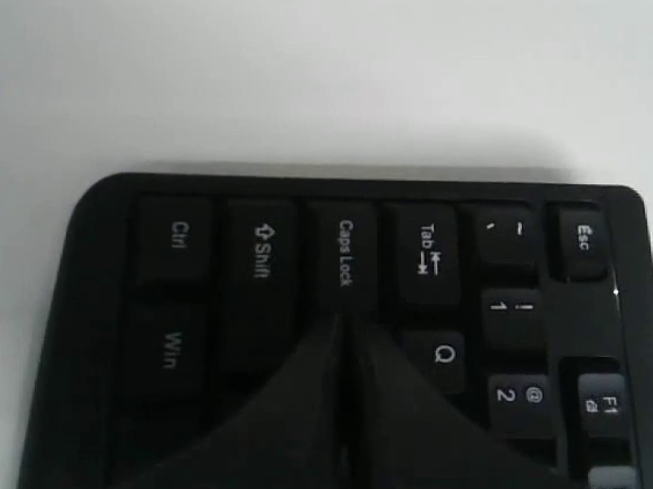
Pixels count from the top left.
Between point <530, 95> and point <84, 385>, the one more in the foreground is point <84, 385>.
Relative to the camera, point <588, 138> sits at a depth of 16.6 centimeters.
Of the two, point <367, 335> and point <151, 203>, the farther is point <151, 203>.
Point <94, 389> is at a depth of 12.3 centimeters.
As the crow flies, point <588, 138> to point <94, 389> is 14.6 centimeters.
